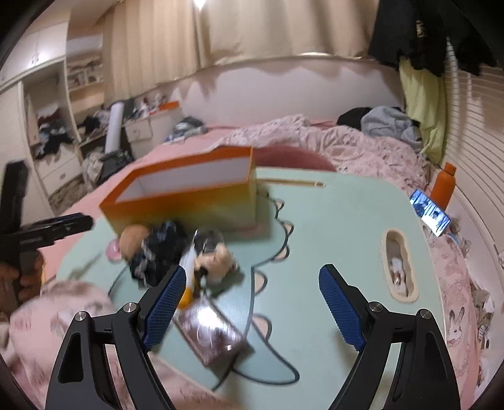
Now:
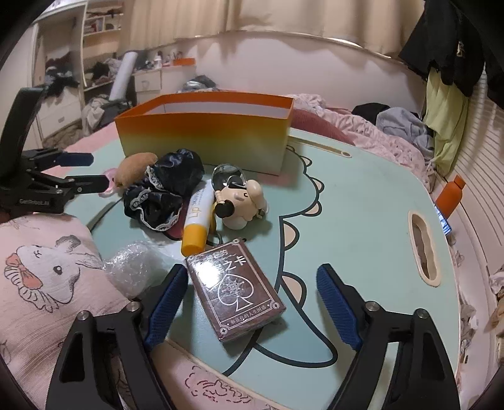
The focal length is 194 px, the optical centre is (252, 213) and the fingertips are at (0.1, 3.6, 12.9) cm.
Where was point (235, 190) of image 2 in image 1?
[207, 256]
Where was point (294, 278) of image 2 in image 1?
[262, 317]
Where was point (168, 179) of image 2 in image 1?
[159, 251]
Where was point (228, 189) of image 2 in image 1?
[202, 255]
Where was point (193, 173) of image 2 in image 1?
[178, 242]
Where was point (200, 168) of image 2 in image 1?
[183, 235]
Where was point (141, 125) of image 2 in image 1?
[122, 209]
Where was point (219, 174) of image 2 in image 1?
[198, 239]
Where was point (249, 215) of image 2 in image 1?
[222, 273]
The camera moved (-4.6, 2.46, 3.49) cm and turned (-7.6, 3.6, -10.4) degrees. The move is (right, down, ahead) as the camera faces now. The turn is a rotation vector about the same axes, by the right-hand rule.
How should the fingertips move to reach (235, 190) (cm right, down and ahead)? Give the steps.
Match in image 1: (207, 256)
Lens distortion: small
Without the rotation = (207, 256) rotated by (7.6, -3.6, 10.4) degrees = (190, 220)
Parallax in x = 190 - 235 = -45 px
Pixels from centre = 190 - 252 = -62 px
Depth = (focal length * move right - pixels from centre * move ahead) / parallax = (194 * (-4.6) - (-62) * 3.49) / (-45) = (-892.4 - (-216.38)) / (-45) = -676.02 / (-45) = 15.0 cm
Right of the camera = (x - centre x) * depth / focal length = (235 - 252) * 15.0 / 194 = -1.3 cm
Down from the camera = (y - centre y) * depth / focal length = (190 - 213) * 15.0 / 194 = -1.8 cm
Offset = (right, down, depth) - fingertips = (-1.3, -1.8, 15.0) - (0.1, 3.6, 12.9) = (-1.4, -5.4, 2.1) cm
Is that point where the fingertips would close? no
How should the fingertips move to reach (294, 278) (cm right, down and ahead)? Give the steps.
Match in image 1: (262, 317)
Lens distortion: large, but it mostly cancels out here
Without the rotation = (262, 317) rotated by (7.6, -3.6, 10.4) degrees = (234, 285)
Parallax in x = 234 - 294 = -60 px
Pixels from centre = 234 - 252 = -18 px
Depth = (focal length * move right - pixels from centre * move ahead) / parallax = (194 * (-4.6) - (-18) * 3.49) / (-60) = (-892.4 - (-62.82)) / (-60) = -829.58 / (-60) = 13.8 cm
Right of the camera ~ 3.2 cm
Down from the camera ~ 4.9 cm
Offset = (right, down, depth) - fingertips = (3.2, 4.9, 13.8) - (0.1, 3.6, 12.9) = (3.1, 1.3, 0.9) cm
Is that point where the fingertips would close? maybe
